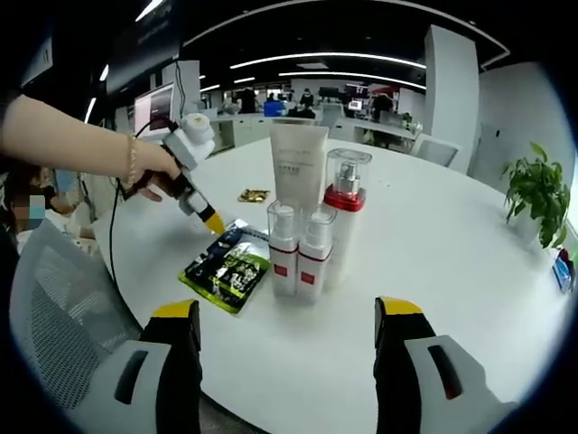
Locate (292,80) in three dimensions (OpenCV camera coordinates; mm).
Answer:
(175, -3956, 4451)

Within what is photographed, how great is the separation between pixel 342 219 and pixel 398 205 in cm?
32.7

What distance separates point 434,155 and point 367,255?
1.145 meters

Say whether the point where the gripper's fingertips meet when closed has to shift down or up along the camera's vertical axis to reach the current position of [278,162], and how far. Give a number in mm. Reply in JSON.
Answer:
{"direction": "up", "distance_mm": 113}

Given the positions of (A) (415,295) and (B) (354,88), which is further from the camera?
(B) (354,88)

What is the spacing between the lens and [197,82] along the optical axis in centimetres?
326.1

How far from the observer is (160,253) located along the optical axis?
0.933 ft

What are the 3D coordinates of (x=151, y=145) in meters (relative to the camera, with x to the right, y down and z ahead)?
(-0.181, -0.098, 0.196)

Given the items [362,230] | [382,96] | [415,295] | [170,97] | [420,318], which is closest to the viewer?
[420,318]

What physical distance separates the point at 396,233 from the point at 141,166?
43.6 cm

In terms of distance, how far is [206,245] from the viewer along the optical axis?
307 mm

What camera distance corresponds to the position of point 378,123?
293.2 cm

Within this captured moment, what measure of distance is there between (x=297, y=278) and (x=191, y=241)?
0.216 meters

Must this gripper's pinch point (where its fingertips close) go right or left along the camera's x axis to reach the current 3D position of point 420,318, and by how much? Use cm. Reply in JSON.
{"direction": "right", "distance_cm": 5.7}

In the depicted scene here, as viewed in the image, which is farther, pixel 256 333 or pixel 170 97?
pixel 170 97

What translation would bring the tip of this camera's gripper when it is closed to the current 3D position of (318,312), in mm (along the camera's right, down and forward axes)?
(27, 56, 78)

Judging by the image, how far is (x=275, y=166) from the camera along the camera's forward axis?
0.196 meters

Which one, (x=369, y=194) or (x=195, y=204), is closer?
(x=195, y=204)

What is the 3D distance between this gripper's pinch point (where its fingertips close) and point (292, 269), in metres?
0.065

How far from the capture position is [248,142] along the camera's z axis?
2789 mm

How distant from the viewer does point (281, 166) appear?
0.631 ft

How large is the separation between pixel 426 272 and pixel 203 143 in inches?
15.94

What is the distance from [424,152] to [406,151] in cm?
216.5

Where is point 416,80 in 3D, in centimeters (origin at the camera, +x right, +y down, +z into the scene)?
(347.5, -364.7, 317.6)

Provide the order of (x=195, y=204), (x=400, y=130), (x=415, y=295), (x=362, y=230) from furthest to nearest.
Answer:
1. (x=400, y=130)
2. (x=362, y=230)
3. (x=195, y=204)
4. (x=415, y=295)

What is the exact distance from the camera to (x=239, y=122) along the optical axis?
2703mm

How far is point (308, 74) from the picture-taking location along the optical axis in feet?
13.876
